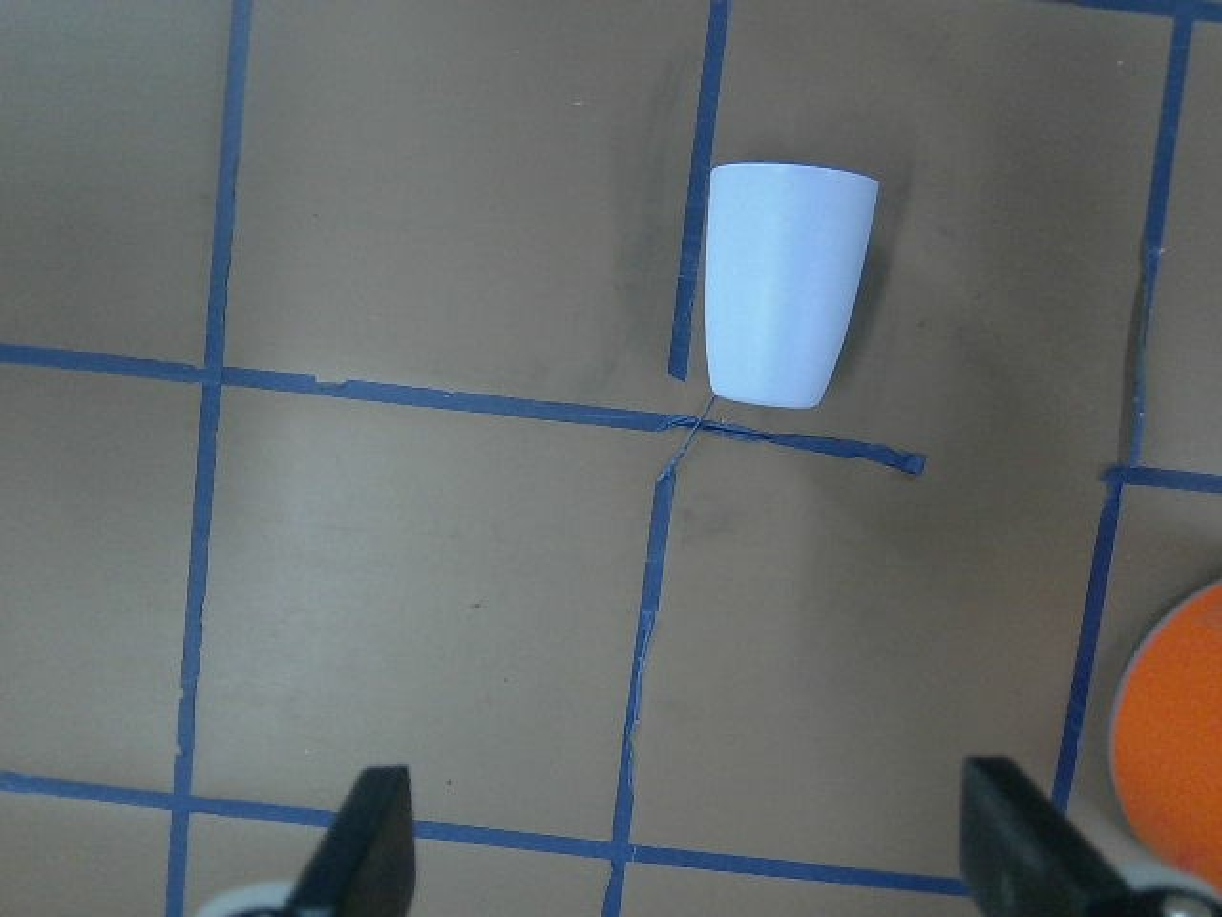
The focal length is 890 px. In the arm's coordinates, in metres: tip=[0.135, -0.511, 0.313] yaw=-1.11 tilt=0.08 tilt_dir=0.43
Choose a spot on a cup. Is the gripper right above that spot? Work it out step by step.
Cup: at (787, 237)
Going straight down, the gripper lands at: (642, 554)
Gap right in the image ≈ 0.066 m
Gap up in the image ≈ 0.149 m
Image right, in the arm's axes = (cos(yaw), sin(yaw)) = (cos(-1.11), sin(-1.11)) = (0.445, -0.896)
Image up, in the arm's axes = (-sin(yaw), cos(yaw)) = (0.896, 0.445)
Move = gap right × image right + gap up × image up = 0.066 × (0.445, -0.896) + 0.149 × (0.896, 0.445) = (0.163, 0.007) m
Goal = tip + move = (0.135, -0.511) + (0.163, 0.007) = (0.298, -0.504) m
Length of the move = √(0.163² + 0.007²) = 0.163 m
Lined up (within 0.02 m)? 0.163 ≥ 0.02, so no
